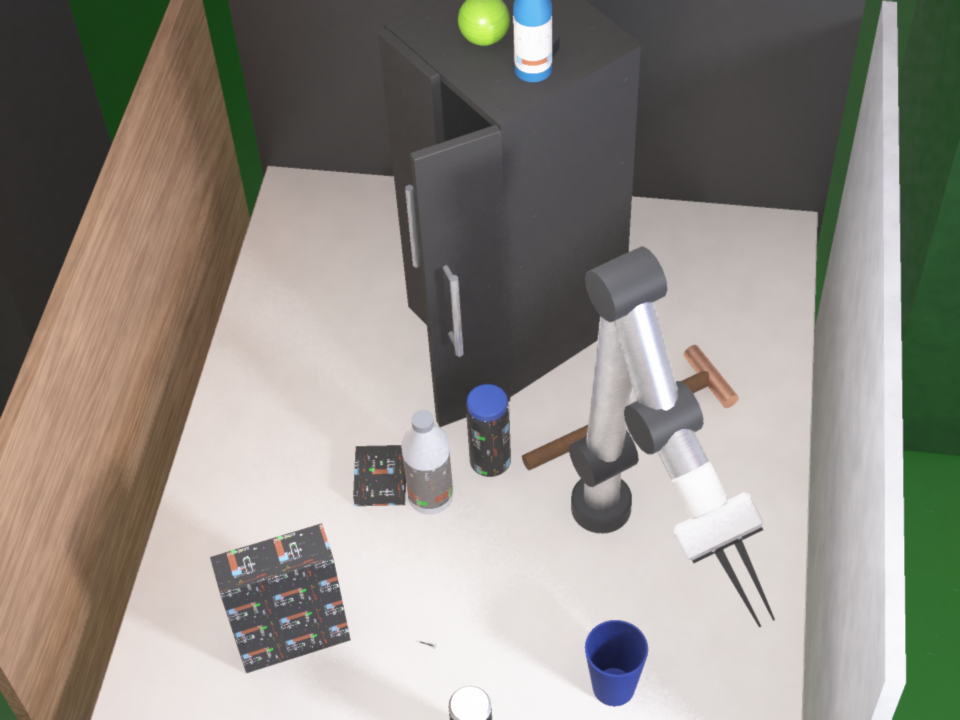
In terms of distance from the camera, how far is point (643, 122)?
251.7 cm

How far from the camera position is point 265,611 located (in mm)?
2039

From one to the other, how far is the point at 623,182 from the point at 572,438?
0.380m

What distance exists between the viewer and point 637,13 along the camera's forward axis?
7.702 feet

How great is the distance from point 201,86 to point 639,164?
0.709 metres

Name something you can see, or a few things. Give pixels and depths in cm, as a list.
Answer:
- cup (615, 657): 210.6 cm
- jar (488, 430): 222.3 cm

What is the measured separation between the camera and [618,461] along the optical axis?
214.6 centimetres

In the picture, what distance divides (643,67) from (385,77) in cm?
48.0

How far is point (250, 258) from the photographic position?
2598mm

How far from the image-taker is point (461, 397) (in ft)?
7.680

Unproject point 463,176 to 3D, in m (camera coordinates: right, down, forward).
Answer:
(-0.021, -0.228, 1.991)

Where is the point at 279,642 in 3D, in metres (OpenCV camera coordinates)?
(-0.264, 0.372, 2.109)

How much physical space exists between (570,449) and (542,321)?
236 mm

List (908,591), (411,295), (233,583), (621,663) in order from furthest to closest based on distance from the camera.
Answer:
1. (908,591)
2. (411,295)
3. (621,663)
4. (233,583)

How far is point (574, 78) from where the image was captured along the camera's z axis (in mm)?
2011

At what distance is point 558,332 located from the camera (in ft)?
7.796

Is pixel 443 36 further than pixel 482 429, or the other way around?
pixel 482 429

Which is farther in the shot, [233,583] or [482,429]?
[482,429]
